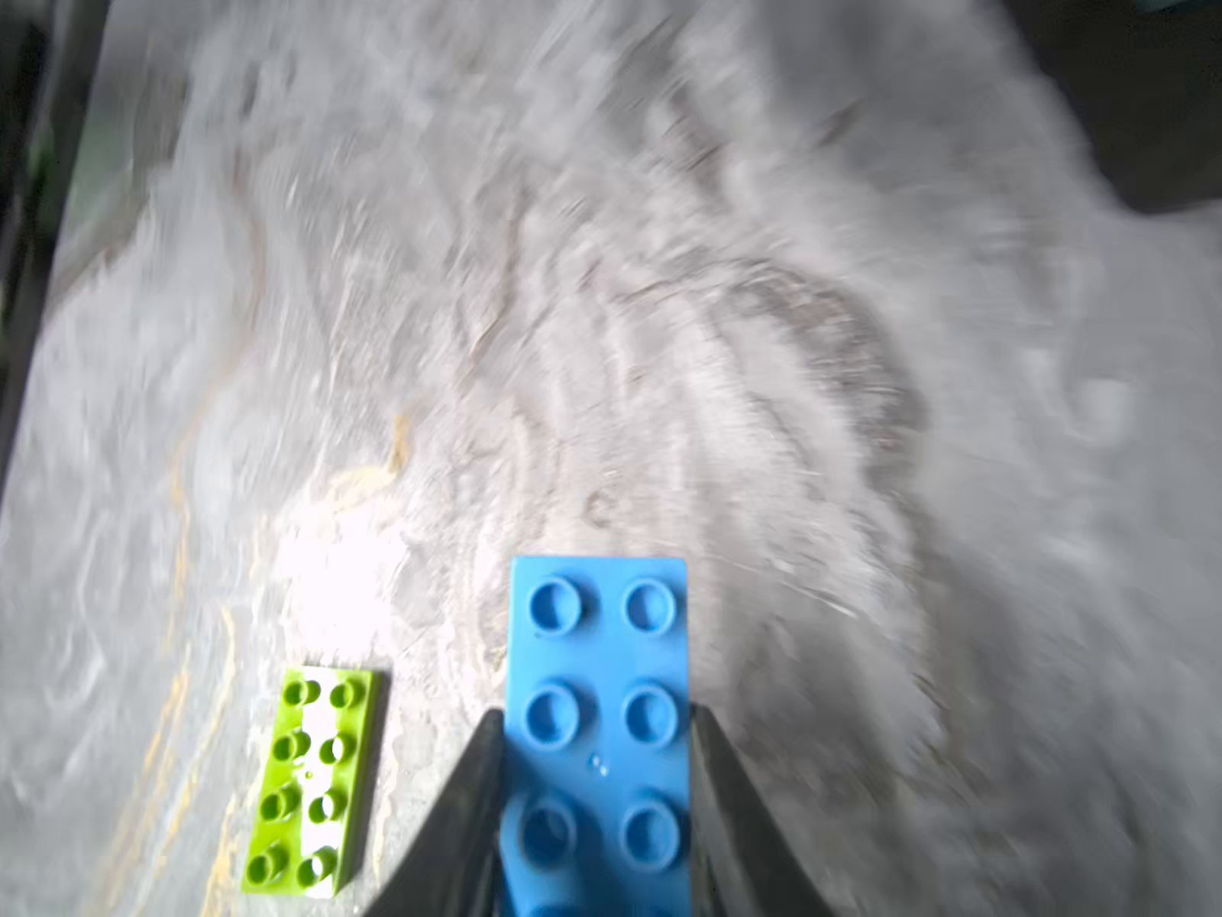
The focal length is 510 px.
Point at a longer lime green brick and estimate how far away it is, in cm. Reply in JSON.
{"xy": [305, 842], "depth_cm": 17.2}
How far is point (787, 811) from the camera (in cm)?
18.3
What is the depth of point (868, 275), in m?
0.254
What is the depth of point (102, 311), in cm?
24.4
